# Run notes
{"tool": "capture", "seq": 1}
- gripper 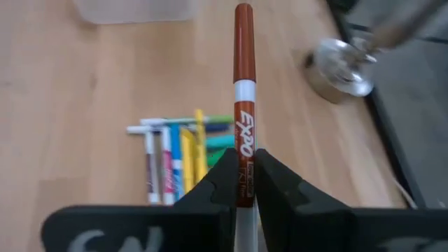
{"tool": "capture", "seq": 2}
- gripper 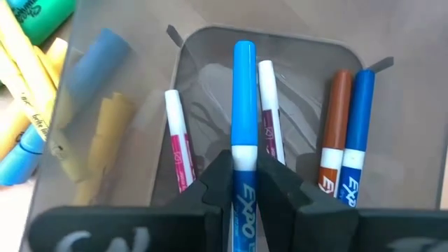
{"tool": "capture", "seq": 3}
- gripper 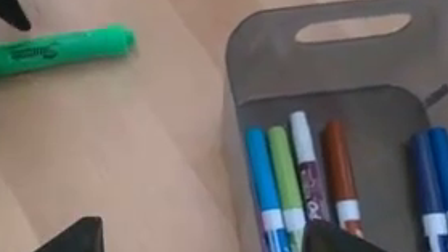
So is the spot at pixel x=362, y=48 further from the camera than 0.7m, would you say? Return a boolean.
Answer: false
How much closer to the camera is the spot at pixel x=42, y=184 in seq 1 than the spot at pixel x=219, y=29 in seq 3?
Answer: 0.095m
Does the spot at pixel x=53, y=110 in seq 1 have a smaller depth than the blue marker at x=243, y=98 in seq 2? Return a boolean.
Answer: false
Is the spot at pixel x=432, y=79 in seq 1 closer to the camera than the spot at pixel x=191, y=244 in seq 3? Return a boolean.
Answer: false
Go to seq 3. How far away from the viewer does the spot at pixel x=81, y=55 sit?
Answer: 0.301m
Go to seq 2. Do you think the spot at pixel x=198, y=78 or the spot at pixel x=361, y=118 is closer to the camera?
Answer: the spot at pixel x=361, y=118
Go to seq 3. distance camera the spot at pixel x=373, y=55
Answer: 0.301m
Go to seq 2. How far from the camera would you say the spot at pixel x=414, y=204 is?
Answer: 0.134m
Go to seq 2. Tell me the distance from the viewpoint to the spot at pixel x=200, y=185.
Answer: 0.070m
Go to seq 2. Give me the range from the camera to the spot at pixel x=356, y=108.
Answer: 0.130m
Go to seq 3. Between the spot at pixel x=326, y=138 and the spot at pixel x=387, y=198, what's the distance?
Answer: 0.047m
